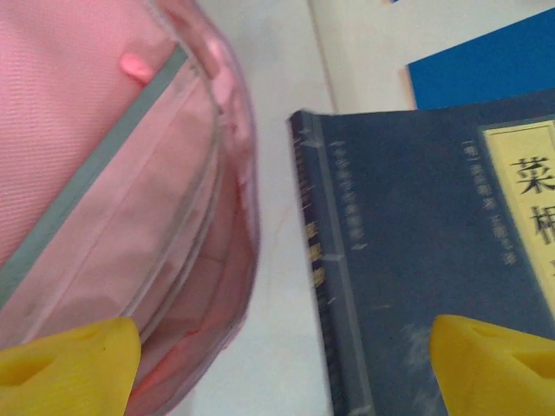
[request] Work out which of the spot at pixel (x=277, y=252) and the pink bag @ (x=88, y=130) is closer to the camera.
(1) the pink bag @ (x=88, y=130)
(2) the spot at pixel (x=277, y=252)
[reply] (1) the pink bag @ (x=88, y=130)
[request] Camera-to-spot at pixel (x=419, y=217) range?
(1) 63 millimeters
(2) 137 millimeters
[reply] (2) 137 millimeters
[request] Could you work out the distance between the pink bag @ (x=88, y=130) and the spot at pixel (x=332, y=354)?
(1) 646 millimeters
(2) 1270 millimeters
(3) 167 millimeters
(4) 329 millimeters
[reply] (3) 167 millimeters
